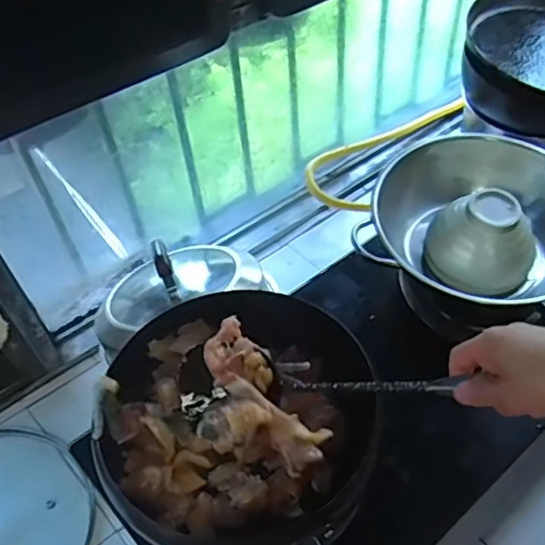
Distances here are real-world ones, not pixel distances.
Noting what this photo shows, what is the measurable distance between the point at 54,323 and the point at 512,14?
0.842 m

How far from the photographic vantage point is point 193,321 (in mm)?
661

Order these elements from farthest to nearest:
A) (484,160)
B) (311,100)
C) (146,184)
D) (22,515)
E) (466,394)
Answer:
(311,100) > (146,184) > (484,160) > (22,515) > (466,394)

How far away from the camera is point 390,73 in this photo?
42.55 inches

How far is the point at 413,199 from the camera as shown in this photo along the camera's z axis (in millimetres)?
742

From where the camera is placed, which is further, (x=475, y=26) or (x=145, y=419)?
(x=475, y=26)

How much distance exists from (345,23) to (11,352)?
683mm

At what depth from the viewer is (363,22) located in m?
0.985

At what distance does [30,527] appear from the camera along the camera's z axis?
0.675 m

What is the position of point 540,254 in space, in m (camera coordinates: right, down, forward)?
(0.356, -0.022, 0.750)

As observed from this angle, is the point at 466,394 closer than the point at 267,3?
Yes

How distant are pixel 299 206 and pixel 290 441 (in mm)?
535

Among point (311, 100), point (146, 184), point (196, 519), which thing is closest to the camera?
point (196, 519)

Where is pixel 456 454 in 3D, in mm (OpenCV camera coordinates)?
(200, 199, 601)

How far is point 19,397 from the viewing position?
779 mm

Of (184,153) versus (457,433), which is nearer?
(457,433)

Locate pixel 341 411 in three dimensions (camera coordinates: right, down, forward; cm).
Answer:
(7.4, 14.8, 59.8)

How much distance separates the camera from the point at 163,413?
60.0cm

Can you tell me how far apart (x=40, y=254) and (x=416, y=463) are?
0.527 meters

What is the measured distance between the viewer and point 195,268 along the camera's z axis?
0.914 metres

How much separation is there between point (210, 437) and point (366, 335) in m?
0.291

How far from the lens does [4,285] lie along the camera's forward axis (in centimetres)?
70.1

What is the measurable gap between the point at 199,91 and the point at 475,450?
1.937 feet
